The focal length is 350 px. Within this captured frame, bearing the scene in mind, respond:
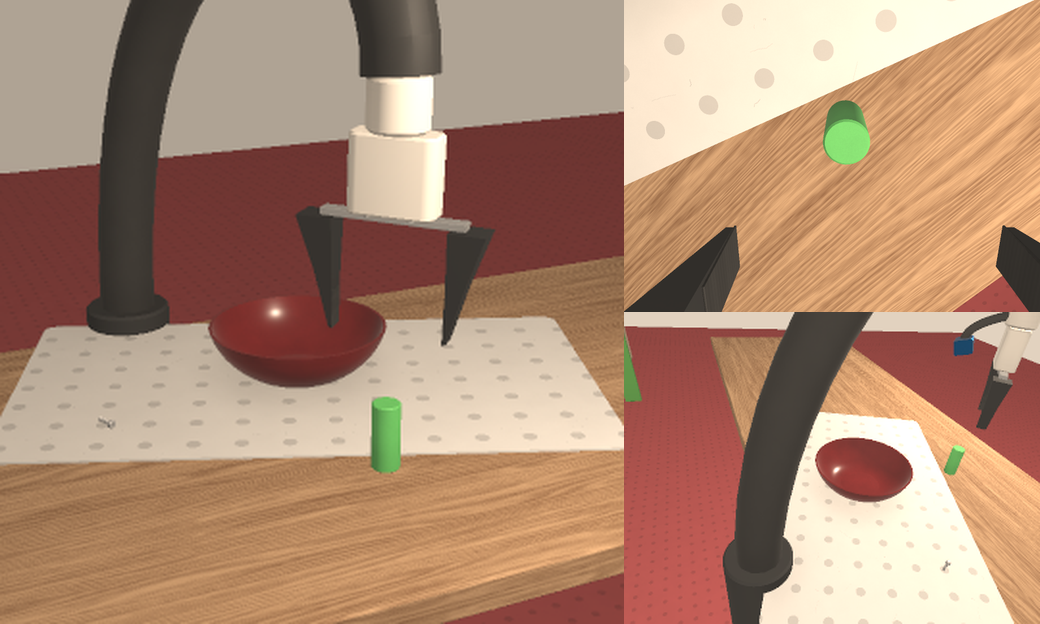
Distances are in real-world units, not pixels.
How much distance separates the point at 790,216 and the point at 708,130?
0.084 meters

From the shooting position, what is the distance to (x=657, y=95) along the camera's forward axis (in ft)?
0.754

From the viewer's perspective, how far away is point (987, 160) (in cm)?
24.1

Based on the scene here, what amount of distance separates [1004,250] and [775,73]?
0.538 ft

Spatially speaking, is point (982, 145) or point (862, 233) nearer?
point (982, 145)

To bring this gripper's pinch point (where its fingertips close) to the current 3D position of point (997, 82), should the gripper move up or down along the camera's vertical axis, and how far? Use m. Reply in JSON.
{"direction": "up", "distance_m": 0.077}

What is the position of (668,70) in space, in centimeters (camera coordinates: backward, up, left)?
(-22.5, 5.4, 10.4)

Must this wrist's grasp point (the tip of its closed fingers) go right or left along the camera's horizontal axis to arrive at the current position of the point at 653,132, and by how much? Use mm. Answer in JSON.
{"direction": "left", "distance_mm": 133}

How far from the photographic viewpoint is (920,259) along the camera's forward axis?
0.267m

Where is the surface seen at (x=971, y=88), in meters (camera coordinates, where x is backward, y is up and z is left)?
(-0.226, 0.043, -0.089)

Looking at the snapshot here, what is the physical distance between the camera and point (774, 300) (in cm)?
28.2

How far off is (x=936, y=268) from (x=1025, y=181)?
0.091 meters

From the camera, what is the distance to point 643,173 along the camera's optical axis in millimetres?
248

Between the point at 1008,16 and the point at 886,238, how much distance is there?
16.7 centimetres

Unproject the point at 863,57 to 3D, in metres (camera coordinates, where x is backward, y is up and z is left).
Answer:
(-0.219, 0.062, -0.020)

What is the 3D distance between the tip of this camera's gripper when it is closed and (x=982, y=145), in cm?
15.2

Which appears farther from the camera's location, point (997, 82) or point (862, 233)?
point (862, 233)

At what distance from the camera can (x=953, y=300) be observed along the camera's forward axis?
278mm

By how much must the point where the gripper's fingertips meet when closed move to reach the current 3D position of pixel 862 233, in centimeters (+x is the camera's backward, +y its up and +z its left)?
(-14.1, -2.7, -1.0)

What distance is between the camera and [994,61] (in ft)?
0.722

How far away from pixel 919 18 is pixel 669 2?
0.150 meters

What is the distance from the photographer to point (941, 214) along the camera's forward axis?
0.255 m

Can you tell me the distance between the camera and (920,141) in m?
0.238

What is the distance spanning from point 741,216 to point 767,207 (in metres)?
0.021
